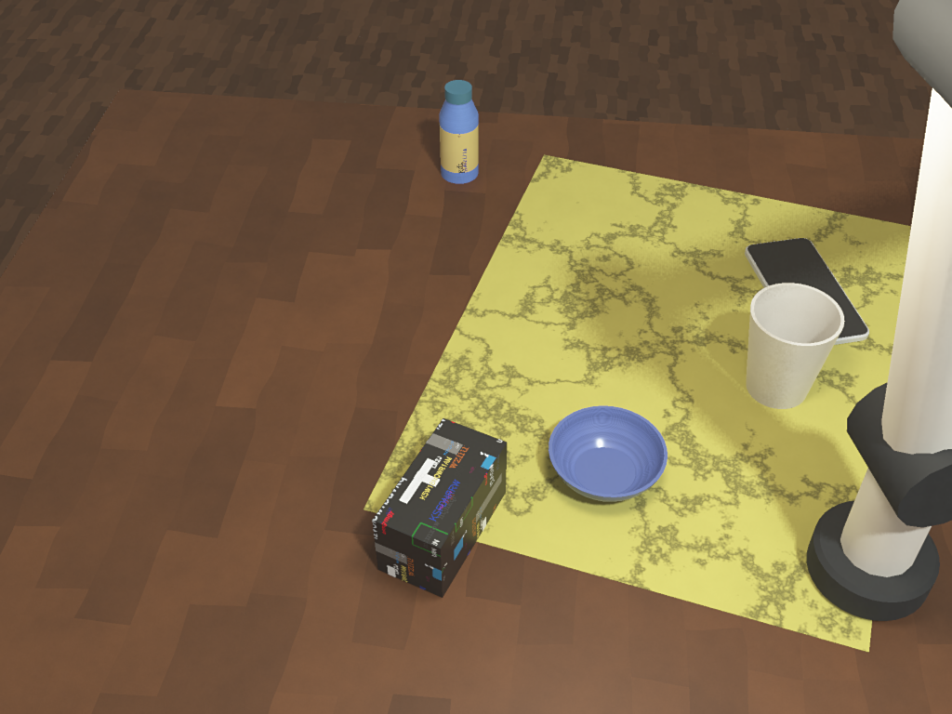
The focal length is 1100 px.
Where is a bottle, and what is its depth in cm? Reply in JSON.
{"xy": [458, 134], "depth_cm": 122.6}
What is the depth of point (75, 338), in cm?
109.4
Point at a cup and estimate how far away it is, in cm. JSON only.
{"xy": [783, 361], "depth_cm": 97.2}
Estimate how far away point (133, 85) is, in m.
2.662
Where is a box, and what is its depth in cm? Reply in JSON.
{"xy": [441, 507], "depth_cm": 86.0}
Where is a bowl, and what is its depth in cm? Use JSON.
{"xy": [607, 453], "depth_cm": 98.4}
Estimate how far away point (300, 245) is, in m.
1.195
